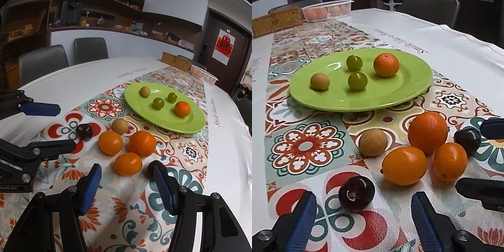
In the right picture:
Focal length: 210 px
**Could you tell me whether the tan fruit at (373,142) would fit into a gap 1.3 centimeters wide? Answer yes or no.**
no

